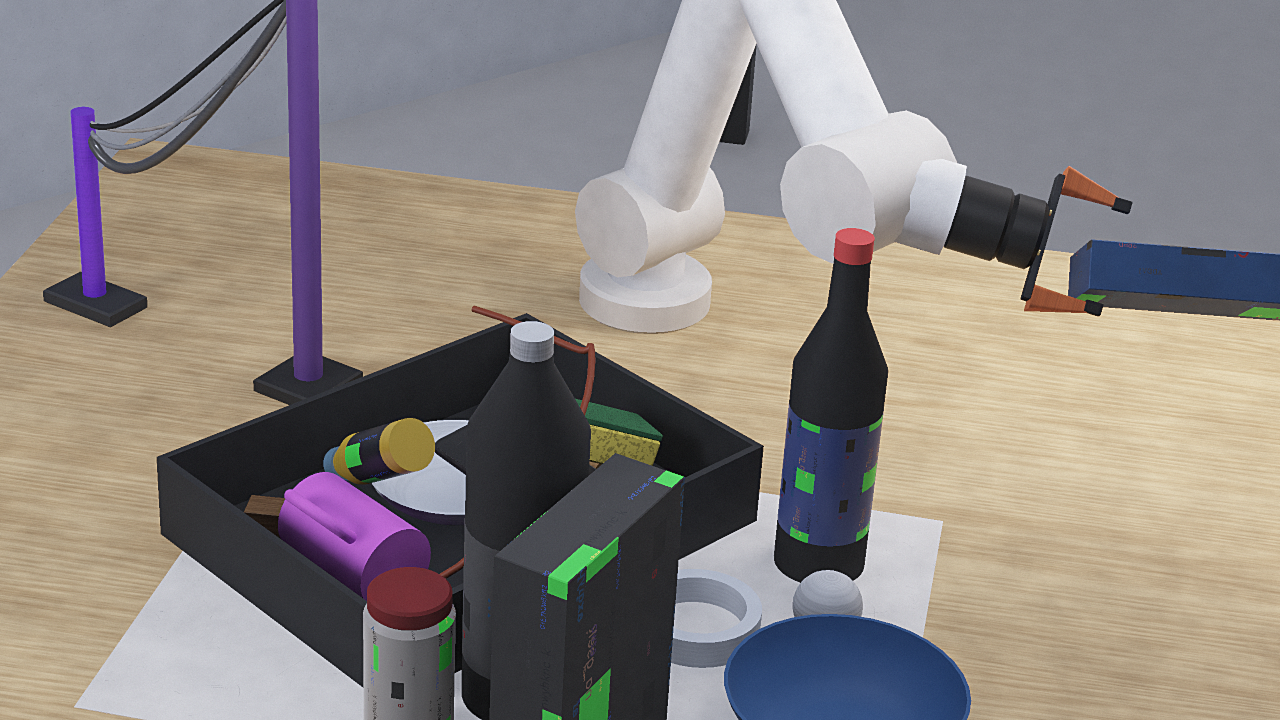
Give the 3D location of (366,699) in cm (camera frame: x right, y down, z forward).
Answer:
(-19.2, 23.8, 162.0)

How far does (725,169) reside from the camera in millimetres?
4512

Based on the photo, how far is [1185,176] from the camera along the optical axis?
15.103 ft

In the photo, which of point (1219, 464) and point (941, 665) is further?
point (1219, 464)

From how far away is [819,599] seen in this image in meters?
1.795

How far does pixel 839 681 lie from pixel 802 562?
14.5cm

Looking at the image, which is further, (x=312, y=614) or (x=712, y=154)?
(x=712, y=154)

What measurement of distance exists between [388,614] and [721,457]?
1.564 ft

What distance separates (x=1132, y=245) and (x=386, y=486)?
649 millimetres

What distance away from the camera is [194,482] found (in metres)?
1.839

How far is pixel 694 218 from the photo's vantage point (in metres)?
2.234

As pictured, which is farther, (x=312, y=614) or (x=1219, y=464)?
(x=1219, y=464)

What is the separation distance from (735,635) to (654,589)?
173 millimetres

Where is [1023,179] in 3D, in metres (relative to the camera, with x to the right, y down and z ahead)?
(0.755, -0.356, 4.548)

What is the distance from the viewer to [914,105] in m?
4.848

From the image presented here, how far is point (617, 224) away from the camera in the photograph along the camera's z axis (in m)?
2.217

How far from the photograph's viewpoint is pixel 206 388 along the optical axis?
6.949ft
